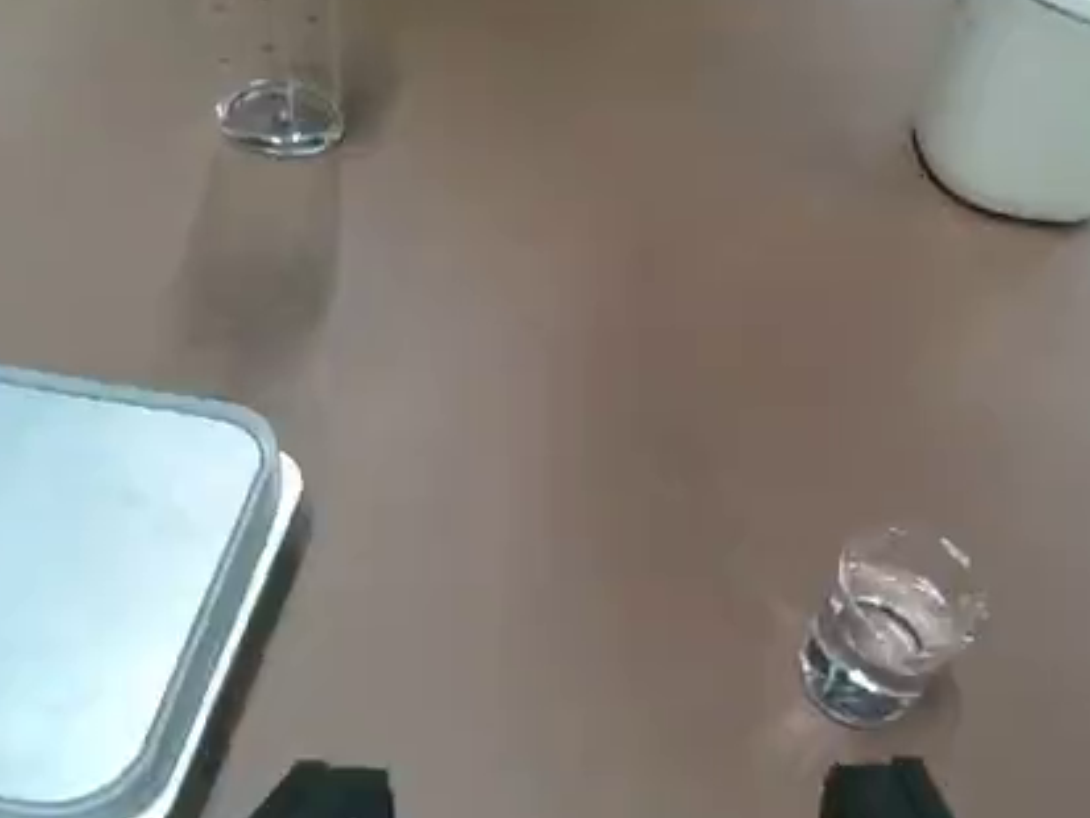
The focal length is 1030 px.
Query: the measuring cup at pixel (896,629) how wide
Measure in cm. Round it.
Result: roughly 5 centimetres
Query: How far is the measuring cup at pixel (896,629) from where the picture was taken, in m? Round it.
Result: roughly 0.33 metres
